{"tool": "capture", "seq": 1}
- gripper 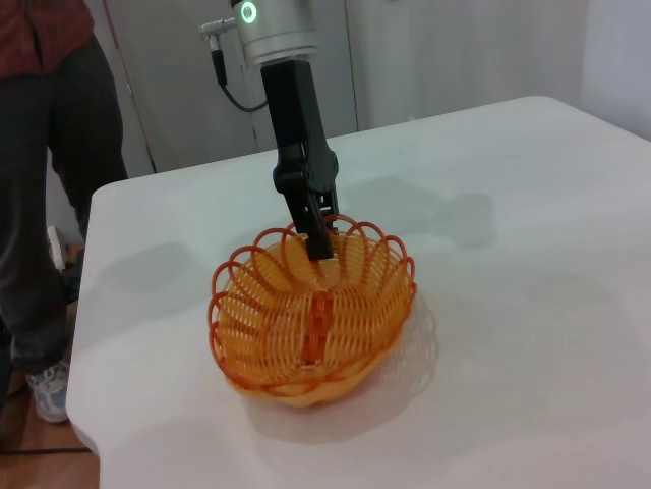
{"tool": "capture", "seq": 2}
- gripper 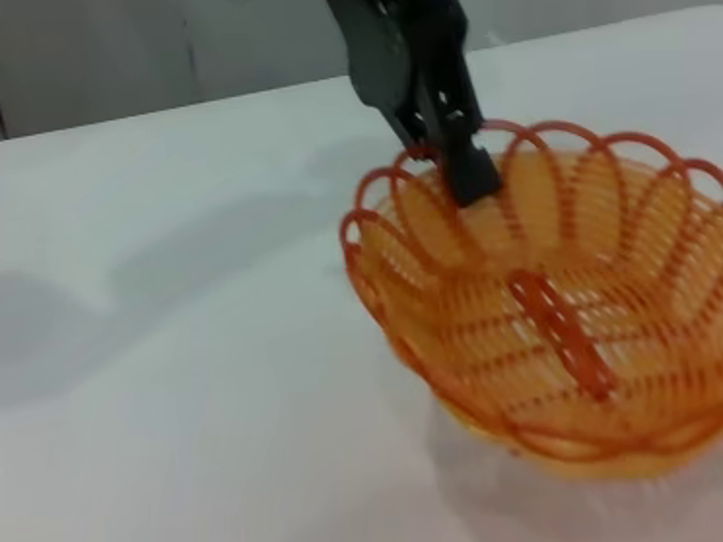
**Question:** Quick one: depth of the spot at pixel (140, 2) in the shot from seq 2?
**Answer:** It's about 1972 millimetres away.

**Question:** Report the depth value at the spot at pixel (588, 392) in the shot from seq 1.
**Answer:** 388 millimetres, roughly.

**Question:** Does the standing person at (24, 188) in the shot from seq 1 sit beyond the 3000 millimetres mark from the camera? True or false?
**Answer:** False.

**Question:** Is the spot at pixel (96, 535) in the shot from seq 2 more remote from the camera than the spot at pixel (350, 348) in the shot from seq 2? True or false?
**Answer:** False.

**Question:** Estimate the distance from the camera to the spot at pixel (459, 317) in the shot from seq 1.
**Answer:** 462 millimetres or so.

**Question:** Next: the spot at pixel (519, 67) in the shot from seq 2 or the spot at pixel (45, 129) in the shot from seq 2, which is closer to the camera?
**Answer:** That would be the spot at pixel (519, 67) in the shot from seq 2.

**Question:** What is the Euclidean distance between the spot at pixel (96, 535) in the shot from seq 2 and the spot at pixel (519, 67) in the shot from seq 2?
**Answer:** roughly 490 millimetres

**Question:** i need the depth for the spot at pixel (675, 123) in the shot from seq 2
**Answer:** Roughly 718 millimetres.

